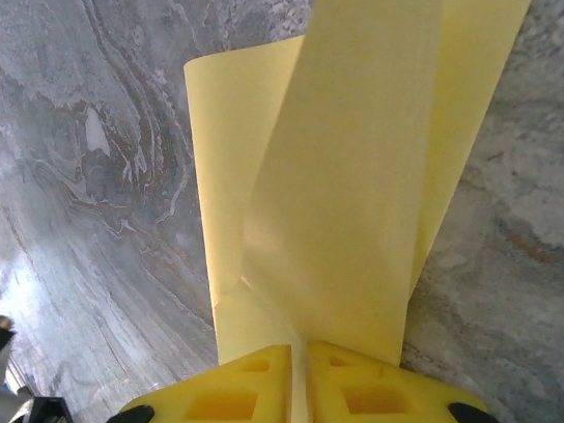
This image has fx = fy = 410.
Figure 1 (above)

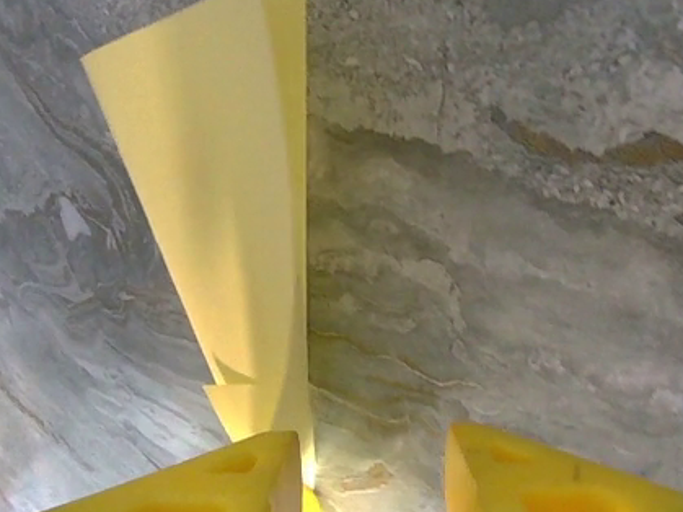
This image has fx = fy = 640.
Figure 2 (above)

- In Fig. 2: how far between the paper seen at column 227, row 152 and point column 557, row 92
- It comes to 90 millimetres.
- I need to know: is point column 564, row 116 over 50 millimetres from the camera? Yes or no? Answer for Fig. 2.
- Yes.
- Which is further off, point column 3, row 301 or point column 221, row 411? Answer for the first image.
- Point column 3, row 301 is farther.
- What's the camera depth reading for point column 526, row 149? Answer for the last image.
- Roughly 109 millimetres.
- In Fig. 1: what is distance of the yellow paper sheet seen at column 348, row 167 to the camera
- About 74 millimetres.
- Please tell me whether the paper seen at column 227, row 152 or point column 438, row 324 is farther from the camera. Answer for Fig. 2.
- It's the paper seen at column 227, row 152.
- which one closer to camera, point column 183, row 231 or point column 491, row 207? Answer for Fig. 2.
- Point column 491, row 207 is closer to the camera.
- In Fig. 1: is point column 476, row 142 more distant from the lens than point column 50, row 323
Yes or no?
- No.
